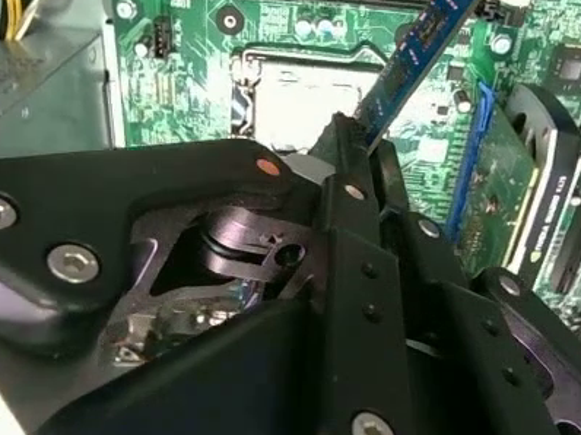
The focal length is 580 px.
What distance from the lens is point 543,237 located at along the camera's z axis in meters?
0.205

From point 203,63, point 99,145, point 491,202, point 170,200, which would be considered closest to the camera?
point 170,200

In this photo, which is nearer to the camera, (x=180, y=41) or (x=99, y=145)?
(x=180, y=41)

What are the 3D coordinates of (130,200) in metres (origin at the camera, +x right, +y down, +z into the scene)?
(-0.024, -0.003, 0.089)

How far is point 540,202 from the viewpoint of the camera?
19.6 centimetres

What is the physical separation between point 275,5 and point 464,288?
16.3 cm

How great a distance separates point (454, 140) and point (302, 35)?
8.5cm

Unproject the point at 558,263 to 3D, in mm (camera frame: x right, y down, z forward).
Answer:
(138, 24, 292)

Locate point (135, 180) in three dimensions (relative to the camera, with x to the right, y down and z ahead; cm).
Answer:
(-2.5, -0.6, 9.3)

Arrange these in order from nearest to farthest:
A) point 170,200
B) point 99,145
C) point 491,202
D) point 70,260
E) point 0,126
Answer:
1. point 70,260
2. point 170,200
3. point 0,126
4. point 491,202
5. point 99,145

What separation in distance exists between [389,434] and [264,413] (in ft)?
0.050

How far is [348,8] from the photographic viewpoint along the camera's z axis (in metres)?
0.233

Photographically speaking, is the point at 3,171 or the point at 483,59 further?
the point at 483,59

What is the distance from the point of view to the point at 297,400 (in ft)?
0.247

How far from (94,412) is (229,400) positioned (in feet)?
0.053

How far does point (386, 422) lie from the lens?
6.9 cm

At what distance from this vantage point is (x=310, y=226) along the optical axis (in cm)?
11.9

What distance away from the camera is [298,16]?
0.237 m

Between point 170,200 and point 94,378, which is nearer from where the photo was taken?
point 94,378

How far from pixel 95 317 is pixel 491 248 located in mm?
185

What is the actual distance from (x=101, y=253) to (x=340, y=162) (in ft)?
0.246

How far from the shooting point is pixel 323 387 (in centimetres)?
7.0

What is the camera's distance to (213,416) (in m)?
0.068
